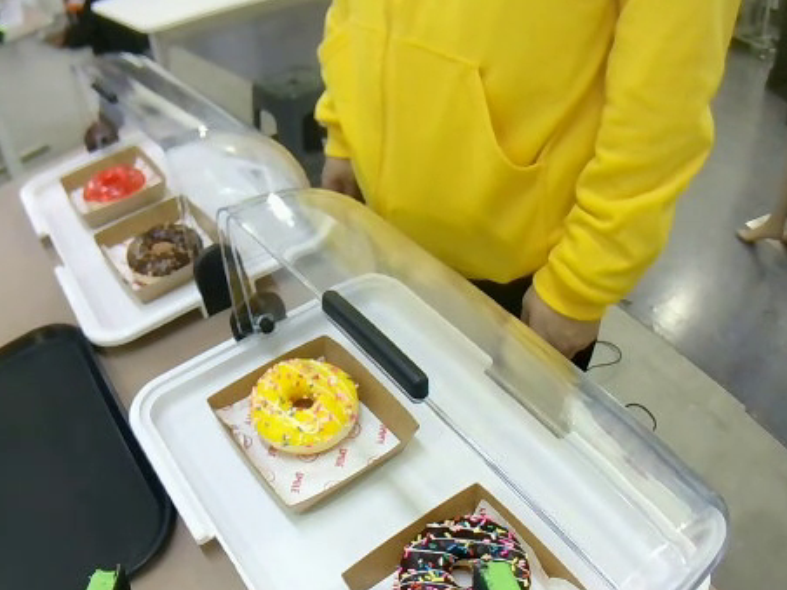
Which is more compact in actual size, the black tray at pixel <25, 486> or the sprinkled donut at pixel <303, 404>? Format: JSON

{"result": "sprinkled donut"}

Horizontally in the image, is the brown cardboard holder at pixel <324, 347> on the left or the right of the black tray at pixel <25, 486>? Format: JSON

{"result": "right"}

So if the sprinkled donut at pixel <303, 404> were to go to where the brown cardboard holder at pixel <324, 347> is, what's that move in the camera's left/right, up/down and forward/back? Answer in centimeters. Use signs: + is left and down and forward. Format: JSON

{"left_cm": -1.7, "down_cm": -5.2, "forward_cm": 4.8}

To reach the black tray at pixel <25, 486>, which vertical direction in the picture must the brown cardboard holder at pixel <324, 347> travel? Format: JSON

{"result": "down"}

